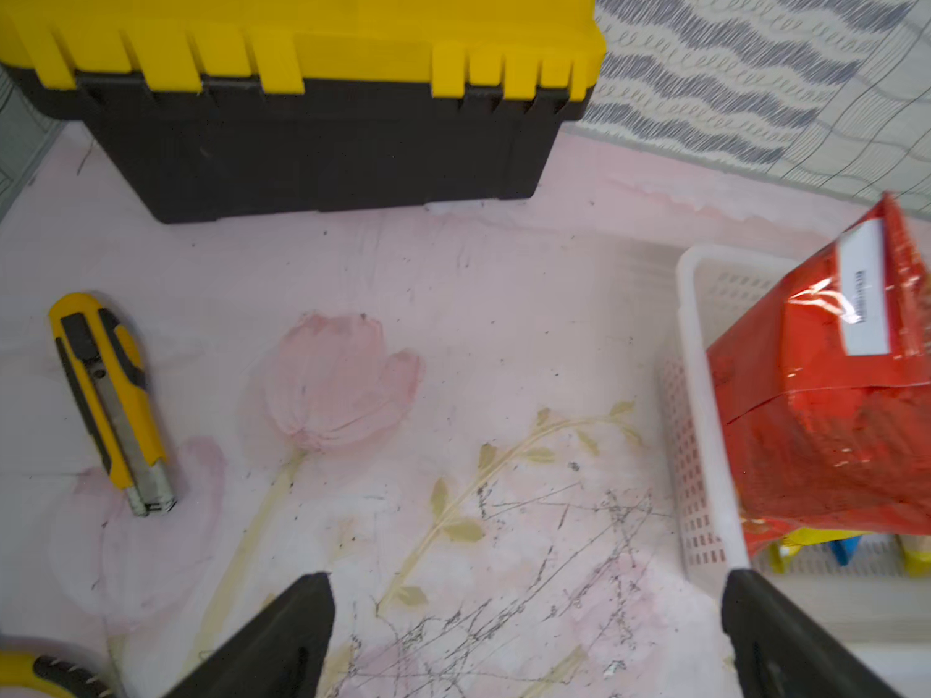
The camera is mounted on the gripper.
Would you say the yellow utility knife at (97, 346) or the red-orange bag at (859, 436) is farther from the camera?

the yellow utility knife

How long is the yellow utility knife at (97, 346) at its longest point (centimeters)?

15.1 centimeters

